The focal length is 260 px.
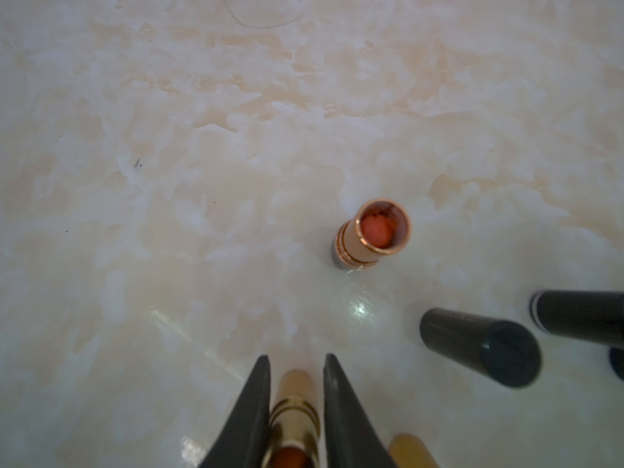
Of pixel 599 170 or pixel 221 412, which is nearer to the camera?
pixel 221 412

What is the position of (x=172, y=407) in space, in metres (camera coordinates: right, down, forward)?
(-0.067, 0.077, 0.124)

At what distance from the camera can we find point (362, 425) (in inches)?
2.69

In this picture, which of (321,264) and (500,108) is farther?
(500,108)

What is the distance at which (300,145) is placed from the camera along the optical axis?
5.95 inches

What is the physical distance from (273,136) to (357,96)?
0.056 m

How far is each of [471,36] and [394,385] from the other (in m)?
0.199

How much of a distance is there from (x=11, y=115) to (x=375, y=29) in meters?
0.234

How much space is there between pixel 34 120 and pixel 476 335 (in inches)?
10.01

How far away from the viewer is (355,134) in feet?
0.504

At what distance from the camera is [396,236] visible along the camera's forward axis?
3.22 inches

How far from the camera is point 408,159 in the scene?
15.2 cm

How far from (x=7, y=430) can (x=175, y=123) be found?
165mm

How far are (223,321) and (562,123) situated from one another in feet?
0.716

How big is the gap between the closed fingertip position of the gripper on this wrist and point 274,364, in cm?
3.7

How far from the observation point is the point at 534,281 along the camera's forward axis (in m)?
0.143

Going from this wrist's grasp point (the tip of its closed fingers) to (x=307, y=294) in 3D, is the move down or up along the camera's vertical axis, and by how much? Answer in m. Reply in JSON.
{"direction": "up", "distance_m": 0.019}

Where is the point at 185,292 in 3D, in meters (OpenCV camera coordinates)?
(-0.066, 0.028, 0.133)

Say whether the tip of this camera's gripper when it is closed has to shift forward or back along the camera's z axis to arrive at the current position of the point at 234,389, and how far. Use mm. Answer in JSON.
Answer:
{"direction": "forward", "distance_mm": 30}

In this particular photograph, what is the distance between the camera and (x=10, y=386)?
4.79 inches

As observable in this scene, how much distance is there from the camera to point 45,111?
14.8 cm

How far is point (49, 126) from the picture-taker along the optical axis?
147mm

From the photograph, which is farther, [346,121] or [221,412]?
[346,121]

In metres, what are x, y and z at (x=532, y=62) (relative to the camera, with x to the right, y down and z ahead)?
(0.136, -0.099, 0.168)

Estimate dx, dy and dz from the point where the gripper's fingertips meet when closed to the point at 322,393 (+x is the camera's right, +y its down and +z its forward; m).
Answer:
(0.010, 0.023, 0.031)
